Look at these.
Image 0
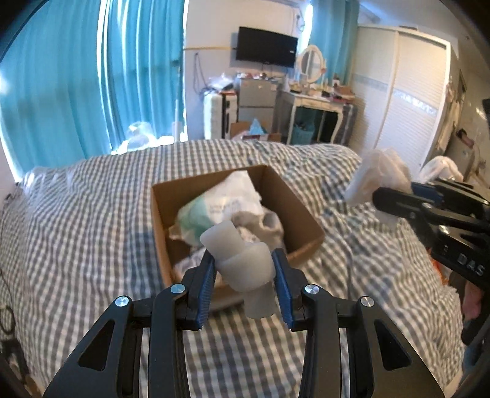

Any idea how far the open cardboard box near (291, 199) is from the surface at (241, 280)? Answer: 0.234 m
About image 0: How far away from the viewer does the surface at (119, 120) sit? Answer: 1.697 m
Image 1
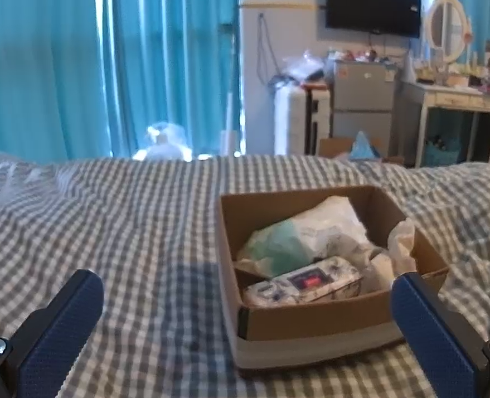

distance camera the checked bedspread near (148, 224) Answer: 0.544 m
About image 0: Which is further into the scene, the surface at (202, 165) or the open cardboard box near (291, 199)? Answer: the surface at (202, 165)
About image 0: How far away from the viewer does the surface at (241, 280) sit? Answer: 0.098 m
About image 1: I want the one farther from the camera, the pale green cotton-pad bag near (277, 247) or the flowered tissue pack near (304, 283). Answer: the pale green cotton-pad bag
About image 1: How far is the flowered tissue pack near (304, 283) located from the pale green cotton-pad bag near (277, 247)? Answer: 0.072 m
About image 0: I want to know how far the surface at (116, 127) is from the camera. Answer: 1.697 m
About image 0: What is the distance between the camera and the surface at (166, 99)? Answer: 1.786 m
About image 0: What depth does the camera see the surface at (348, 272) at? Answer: 0.303 m
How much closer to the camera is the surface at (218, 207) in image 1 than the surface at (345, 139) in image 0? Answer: 1.823 m
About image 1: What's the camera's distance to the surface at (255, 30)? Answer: 2.087 m
